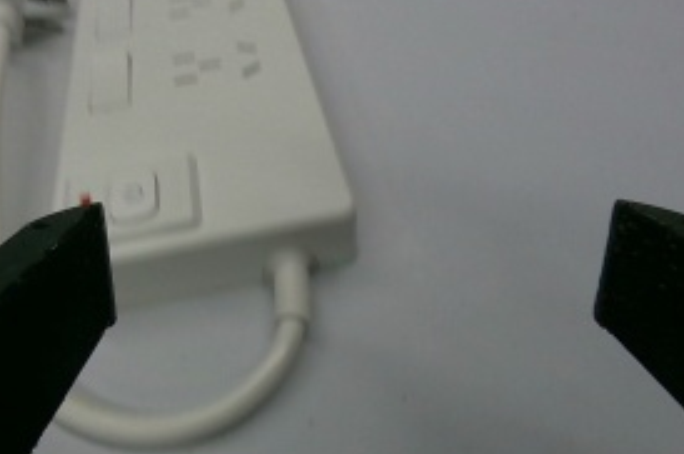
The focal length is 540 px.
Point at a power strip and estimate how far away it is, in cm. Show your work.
Location: (198, 148)
Endpoints: (66, 124), (311, 78)
Size in pixels = √((311 - 66)² + (124 - 78)²) = 249 px
Physical size ≈ 8.4 cm
Depth = focal length · physical size / size in pixels = 540 · 8.4 / 249 = 18.2 cm
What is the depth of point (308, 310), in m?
0.150
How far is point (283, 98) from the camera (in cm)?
18.3
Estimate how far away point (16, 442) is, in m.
0.066
